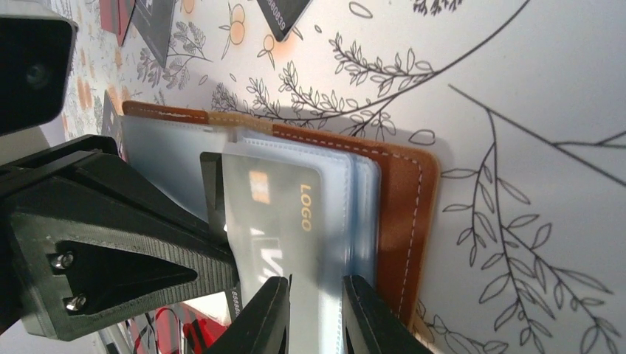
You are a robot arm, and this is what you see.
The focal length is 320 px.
Quick check: is the end effector to the right of the brown card holder @ (410,165)? Answer yes or no. -> no
Should the robot shift its gripper right or left to make more space between the gripper and the black VIP card @ (281,20)? -> right
fingertips short of the black VIP card @ (281,20) after moving the gripper 2.2 centimeters forward? Answer yes or no. -> yes
